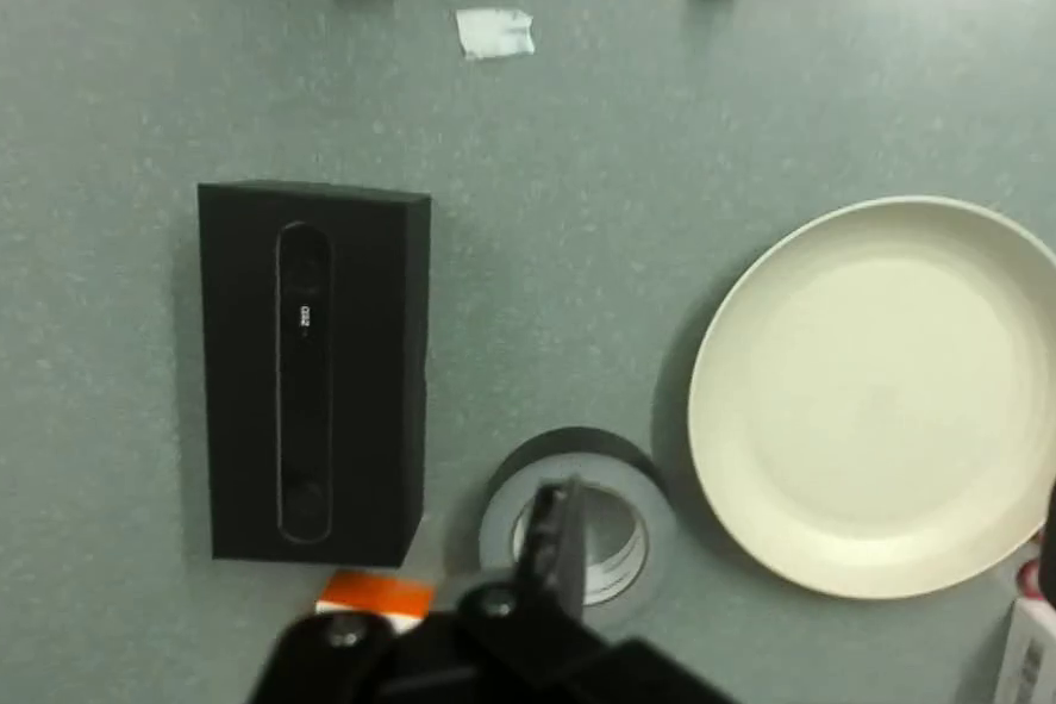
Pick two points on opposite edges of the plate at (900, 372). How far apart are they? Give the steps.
Actual span ~ 25.1 cm
Opposite edges: (771, 568), (1016, 222)
Apparent span = sqrt((1016 - 771)**2 + (568 - 222)**2) = 424 px
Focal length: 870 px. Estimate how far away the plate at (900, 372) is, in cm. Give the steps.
Distance = focal length * actual span / apparent span = 870 * 25.1 / 424 = 51.5 cm
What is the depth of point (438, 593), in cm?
57.3
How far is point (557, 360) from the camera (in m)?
0.542
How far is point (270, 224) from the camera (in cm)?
43.5
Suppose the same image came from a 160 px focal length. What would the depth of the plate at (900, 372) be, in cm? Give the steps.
Distance = focal length * actual span / apparent span = 160 * 25.1 / 424 = 9.5 cm
